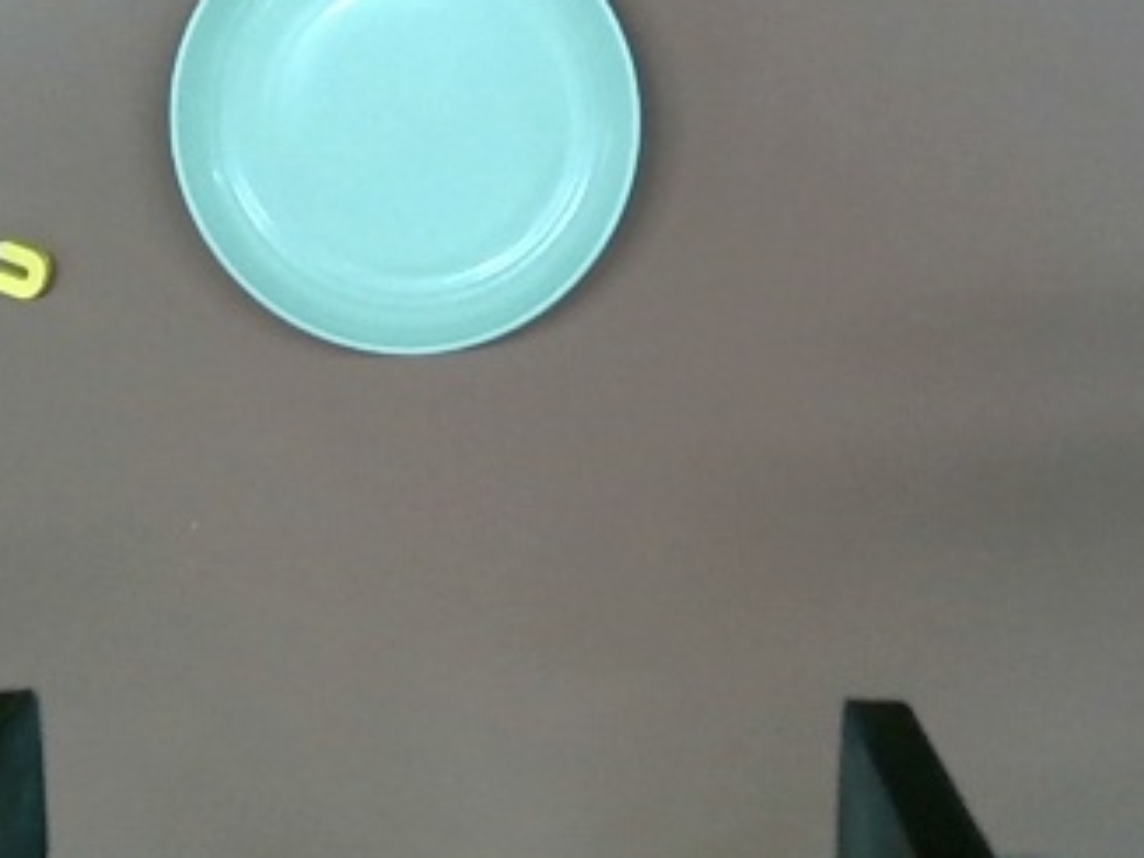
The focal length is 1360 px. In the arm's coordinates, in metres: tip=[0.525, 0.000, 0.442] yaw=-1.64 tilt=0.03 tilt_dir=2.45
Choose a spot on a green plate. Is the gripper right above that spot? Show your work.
Green plate: pixel (411, 124)
Spot straight below the gripper: (529, 229)
Gap right in the picture ≈ -0.050 m
Gap up in the picture ≈ 0.047 m
Picture right, in the arm's axes = (cos(yaw), sin(yaw)) = (cos(-1.64), sin(-1.64)) = (-0.069, -0.998)
Picture up, in the arm's axes = (-sin(yaw), cos(yaw)) = (0.998, -0.069)
Move = gap right × picture right + gap up × picture up = -0.050 × (-0.069, -0.998) + 0.047 × (0.998, -0.069) = (0.050, 0.047) m
Target = tip + move = (0.525, 0.000) + (0.050, 0.047) = (0.575, 0.047) m
Length of the move = √(0.050² + 0.047²) = 0.069 m
Lined up (within 0.02 m)? 0.069 ≥ 0.02, so no
